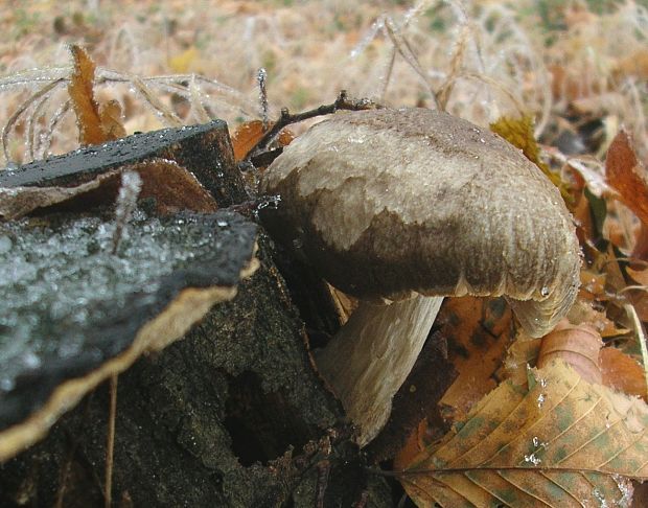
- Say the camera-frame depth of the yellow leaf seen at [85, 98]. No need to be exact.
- Approx. 27cm
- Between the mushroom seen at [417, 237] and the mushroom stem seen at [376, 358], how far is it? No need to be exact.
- Approx. 5cm
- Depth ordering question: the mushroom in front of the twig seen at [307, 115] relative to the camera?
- Yes
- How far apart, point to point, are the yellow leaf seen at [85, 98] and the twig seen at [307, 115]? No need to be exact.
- Approx. 6cm
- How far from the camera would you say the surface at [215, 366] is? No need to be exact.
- Approx. 21cm
